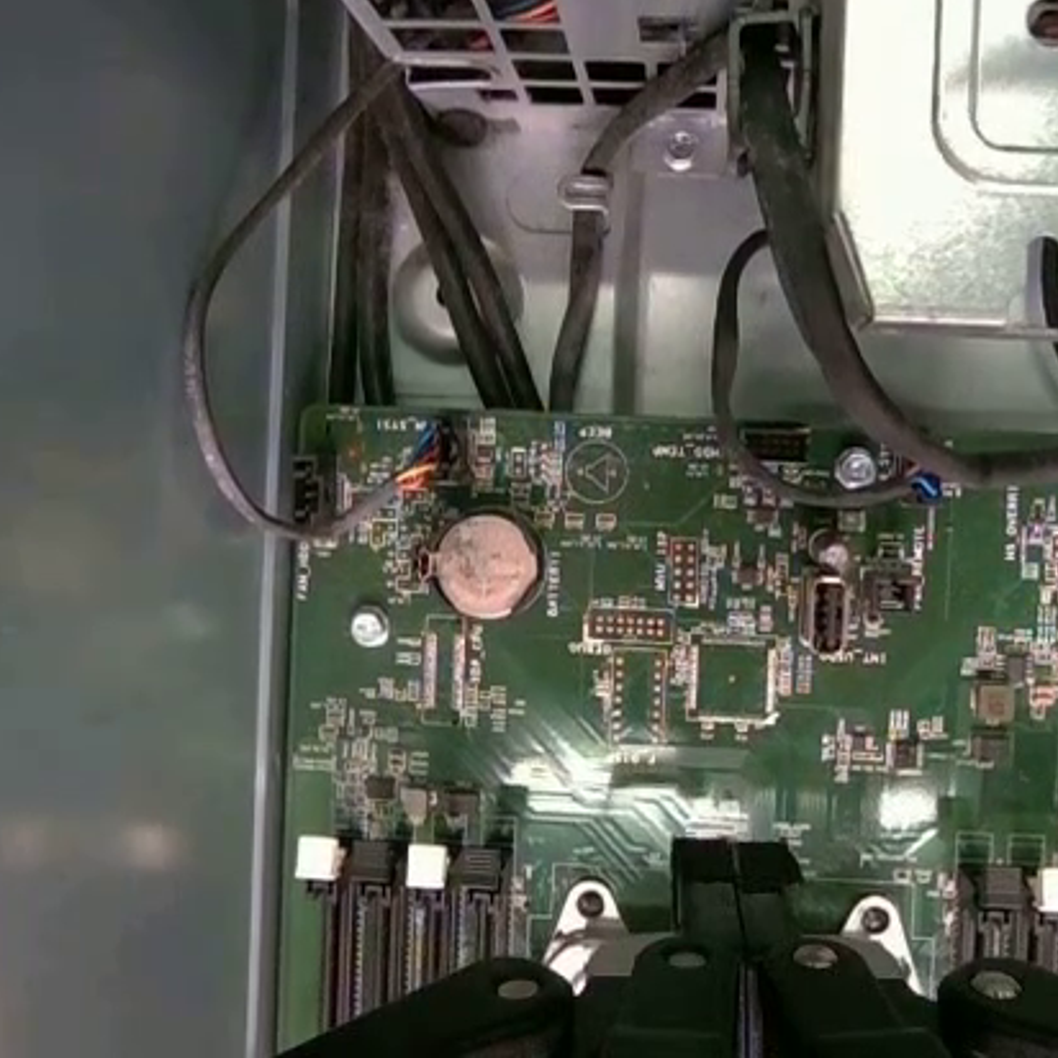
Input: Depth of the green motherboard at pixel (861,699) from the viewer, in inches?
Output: 7.8 inches
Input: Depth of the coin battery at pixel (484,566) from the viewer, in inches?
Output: 7.7 inches
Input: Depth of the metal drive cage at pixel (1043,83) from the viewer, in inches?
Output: 4.6 inches
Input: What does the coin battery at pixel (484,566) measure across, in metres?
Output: 0.022 metres
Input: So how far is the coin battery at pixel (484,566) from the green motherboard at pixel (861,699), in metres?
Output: 0.078 metres
